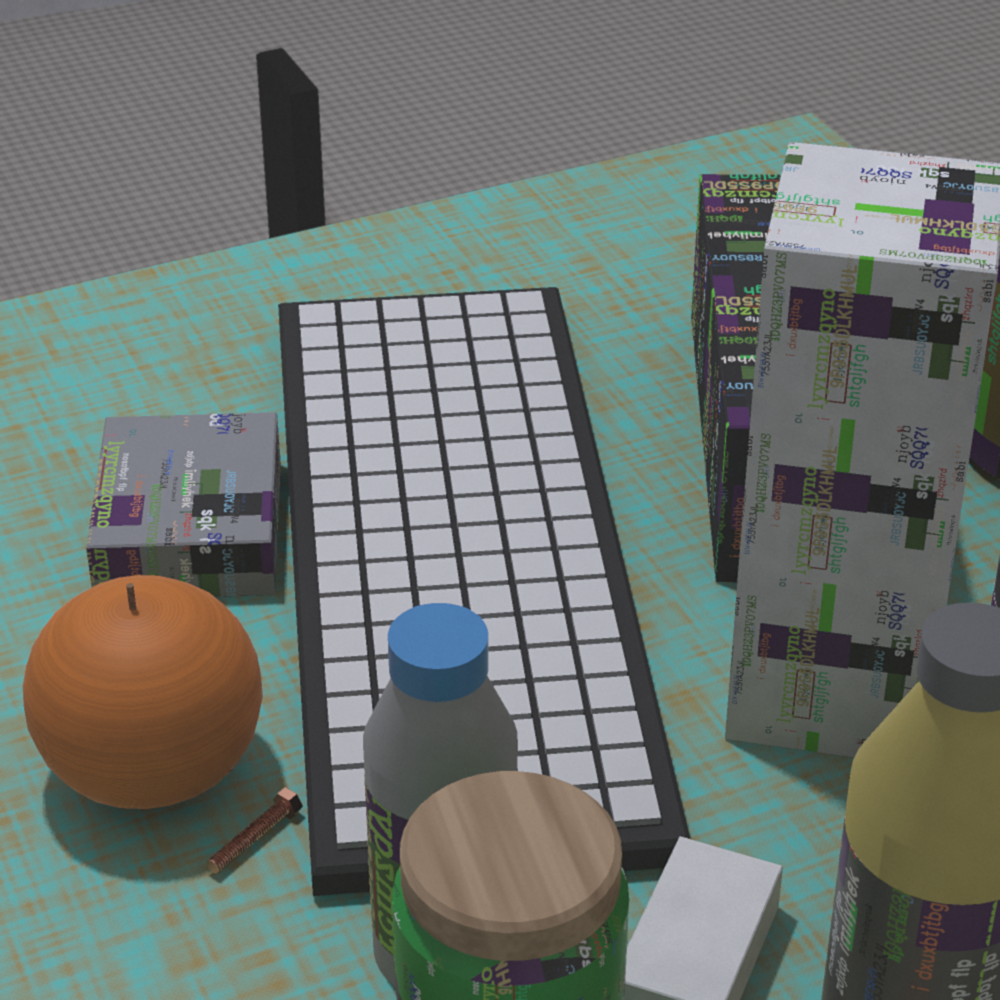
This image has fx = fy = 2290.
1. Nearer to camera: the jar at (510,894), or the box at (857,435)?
The jar
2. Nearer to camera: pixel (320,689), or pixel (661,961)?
Pixel (661,961)
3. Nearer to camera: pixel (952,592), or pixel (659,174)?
Pixel (952,592)
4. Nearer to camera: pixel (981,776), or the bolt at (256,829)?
Pixel (981,776)
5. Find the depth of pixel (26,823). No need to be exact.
809 millimetres
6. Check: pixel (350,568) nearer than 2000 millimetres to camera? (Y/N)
Y
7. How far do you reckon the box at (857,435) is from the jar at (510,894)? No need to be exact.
217 millimetres
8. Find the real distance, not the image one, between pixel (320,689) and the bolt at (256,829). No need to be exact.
67 millimetres
